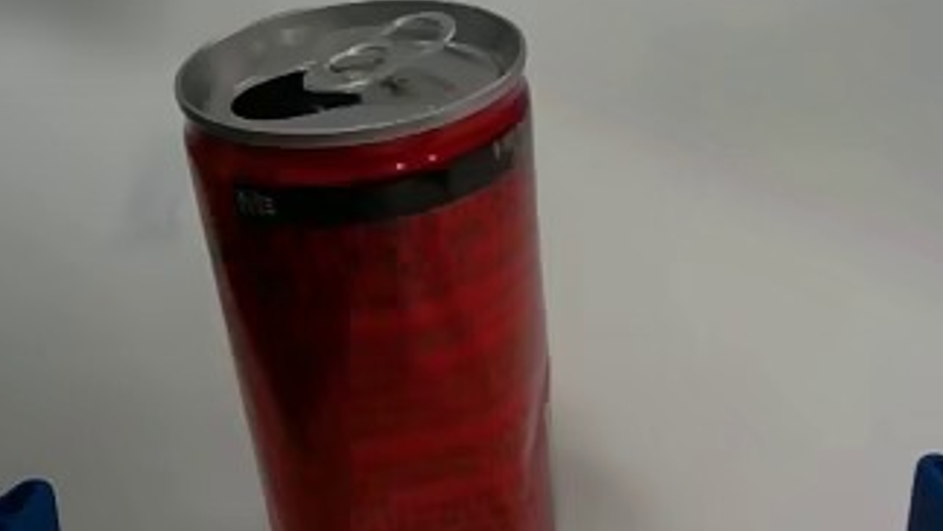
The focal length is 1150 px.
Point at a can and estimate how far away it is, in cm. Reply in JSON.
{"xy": [372, 231], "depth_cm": 15.5}
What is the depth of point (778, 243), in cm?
30.9
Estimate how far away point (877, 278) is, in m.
0.29
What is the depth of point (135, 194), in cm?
36.7
